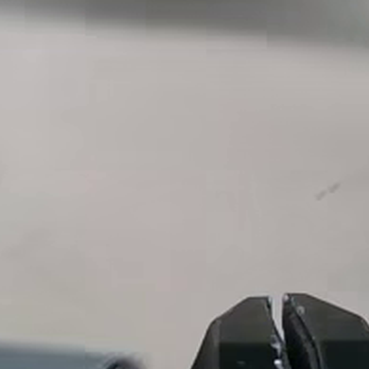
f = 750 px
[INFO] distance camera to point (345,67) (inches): 12.3
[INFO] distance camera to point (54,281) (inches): 8.7
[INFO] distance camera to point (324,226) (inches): 9.9
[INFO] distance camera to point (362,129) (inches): 11.3
